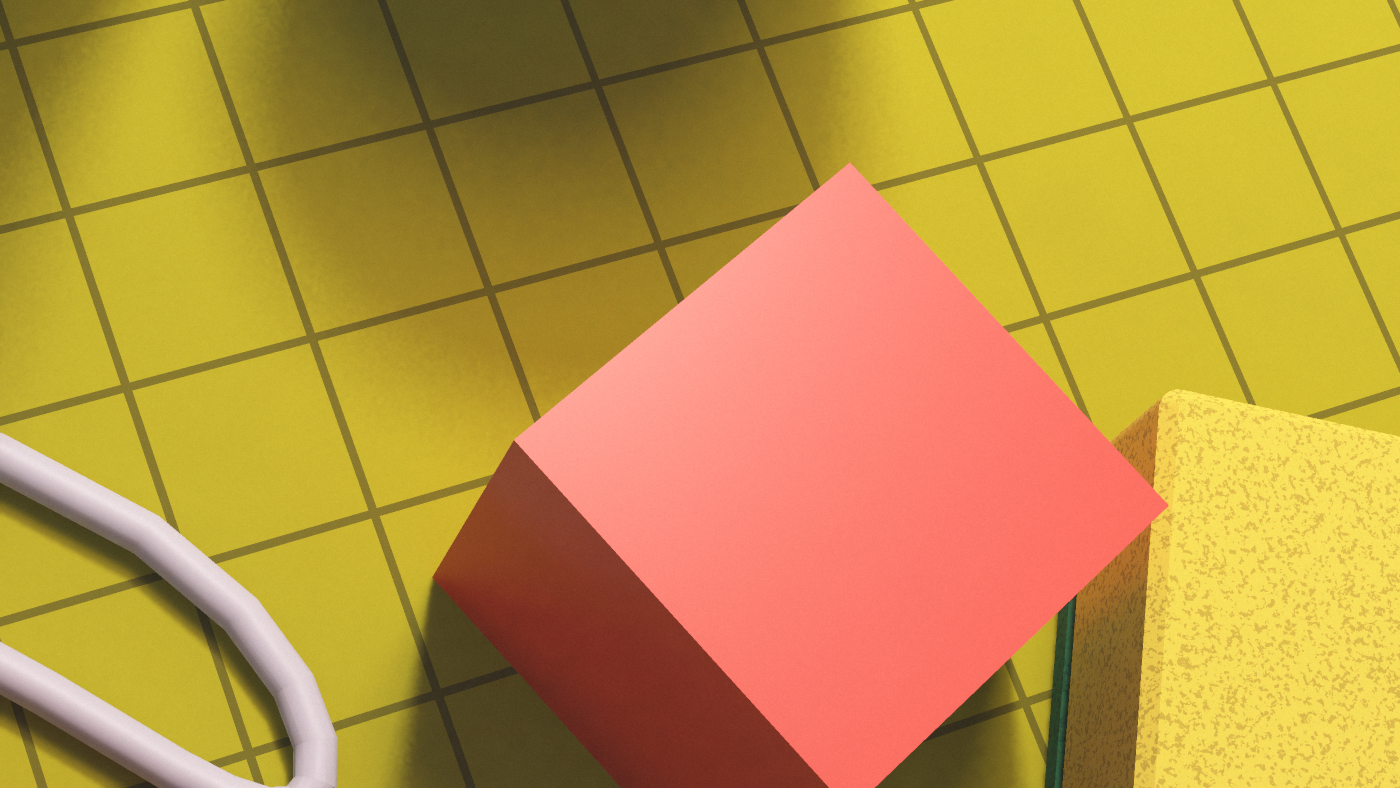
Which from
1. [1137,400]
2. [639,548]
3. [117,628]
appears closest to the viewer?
[639,548]

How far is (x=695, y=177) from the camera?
16.46 inches

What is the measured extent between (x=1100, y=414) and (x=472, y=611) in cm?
9.8

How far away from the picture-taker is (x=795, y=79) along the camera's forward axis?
428 mm

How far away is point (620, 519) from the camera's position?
0.34 metres

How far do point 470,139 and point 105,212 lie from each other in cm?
5.2

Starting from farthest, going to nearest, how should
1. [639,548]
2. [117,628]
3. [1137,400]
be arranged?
1. [1137,400]
2. [117,628]
3. [639,548]

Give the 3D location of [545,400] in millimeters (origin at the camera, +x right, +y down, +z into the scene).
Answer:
(-21, 1, 401)

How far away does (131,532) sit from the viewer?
0.38 metres

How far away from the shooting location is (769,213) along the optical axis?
1.375 ft

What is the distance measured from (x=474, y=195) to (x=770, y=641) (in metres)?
0.10

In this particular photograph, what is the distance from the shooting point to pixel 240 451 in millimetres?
388

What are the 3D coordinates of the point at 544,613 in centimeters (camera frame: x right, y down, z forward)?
(-1.9, 2.7, 36.5)

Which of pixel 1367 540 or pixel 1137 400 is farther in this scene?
pixel 1137 400

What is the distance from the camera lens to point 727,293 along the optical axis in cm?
35.0

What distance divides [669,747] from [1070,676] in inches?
2.62

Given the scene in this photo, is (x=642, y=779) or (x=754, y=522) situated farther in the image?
(x=642, y=779)

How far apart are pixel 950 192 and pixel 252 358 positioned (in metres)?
0.11

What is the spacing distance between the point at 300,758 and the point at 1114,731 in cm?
10.4

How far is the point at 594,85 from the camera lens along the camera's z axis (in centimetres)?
41.9

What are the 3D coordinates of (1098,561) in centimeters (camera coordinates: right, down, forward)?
(4.8, 2.0, 35.0)

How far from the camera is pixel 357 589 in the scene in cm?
38.5
